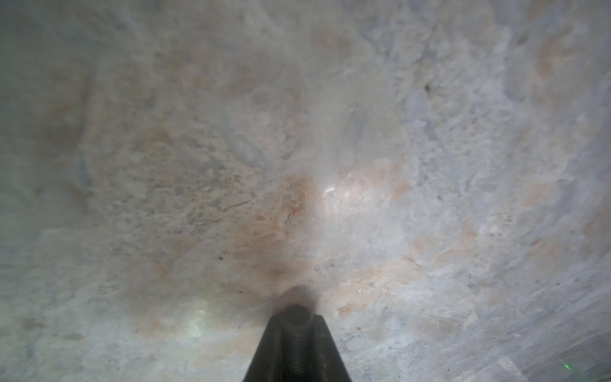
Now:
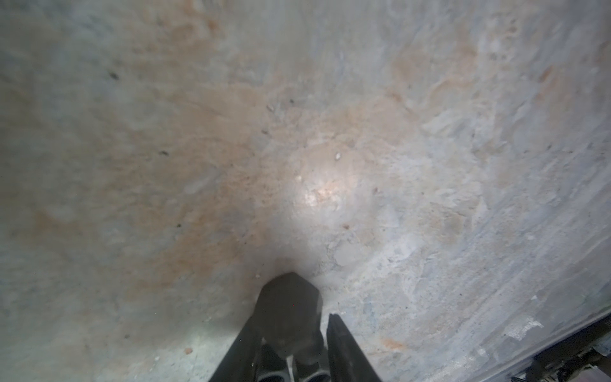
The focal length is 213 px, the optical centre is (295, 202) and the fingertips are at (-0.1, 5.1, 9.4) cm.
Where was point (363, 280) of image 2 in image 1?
[366, 359]
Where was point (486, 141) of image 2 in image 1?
[480, 280]
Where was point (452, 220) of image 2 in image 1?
[446, 324]
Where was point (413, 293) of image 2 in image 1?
[406, 368]
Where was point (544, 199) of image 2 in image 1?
[532, 312]
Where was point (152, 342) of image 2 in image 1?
out of view
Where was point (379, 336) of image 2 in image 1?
out of view
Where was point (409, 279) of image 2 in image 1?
[404, 359]
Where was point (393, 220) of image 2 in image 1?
[397, 324]
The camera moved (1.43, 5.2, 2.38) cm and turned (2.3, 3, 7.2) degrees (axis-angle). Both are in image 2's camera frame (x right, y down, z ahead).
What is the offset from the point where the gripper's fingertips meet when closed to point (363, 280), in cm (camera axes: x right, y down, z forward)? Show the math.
Match in image 1: (366, 359)
Lens distortion: small, but non-square pixels can throw off triangulation
Depth ≈ 10.3 cm
Right of the camera ≈ 3.3 cm
Down from the camera ≈ 3.5 cm
Offset = (right, down, depth) − fingertips = (3.3, 3.5, 10.3) − (-0.1, 5.1, 9.4) = (3.4, -1.6, 0.9) cm
Between the fingers? maybe
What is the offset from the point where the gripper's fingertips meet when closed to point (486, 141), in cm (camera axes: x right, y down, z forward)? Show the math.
Match in image 1: (480, 280)
Lens distortion: small, but non-square pixels can throw off triangulation
Depth ≈ 8.6 cm
Right of the camera ≈ 7.7 cm
Down from the camera ≈ -2.3 cm
Offset = (right, down, depth) − fingertips = (7.7, -2.3, 8.6) − (-0.1, 5.1, 9.4) = (7.8, -7.4, -0.8) cm
Between the fingers? no
